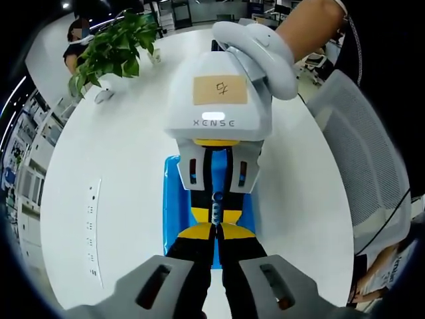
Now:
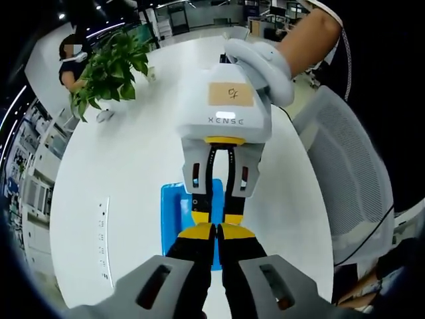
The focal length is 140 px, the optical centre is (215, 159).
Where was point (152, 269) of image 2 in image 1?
on the gripper
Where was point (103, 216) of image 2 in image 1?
[93, 201]
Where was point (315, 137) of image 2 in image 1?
[330, 118]
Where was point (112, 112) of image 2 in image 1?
[112, 92]
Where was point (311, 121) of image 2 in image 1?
[326, 104]
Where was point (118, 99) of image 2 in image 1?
[121, 75]
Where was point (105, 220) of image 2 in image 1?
[94, 205]
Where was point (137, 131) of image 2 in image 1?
[138, 108]
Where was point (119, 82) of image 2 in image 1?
[123, 58]
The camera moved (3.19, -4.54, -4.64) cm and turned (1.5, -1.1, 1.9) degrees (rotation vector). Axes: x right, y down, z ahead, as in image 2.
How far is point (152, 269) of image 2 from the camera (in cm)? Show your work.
Same point in image 1: it moves with the camera, so can't triangulate
Depth: about 4.4 cm
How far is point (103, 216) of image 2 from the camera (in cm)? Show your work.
Same point in image 1: (93, 201)
Lens distortion: too large to triangulate
Depth: about 28.6 cm
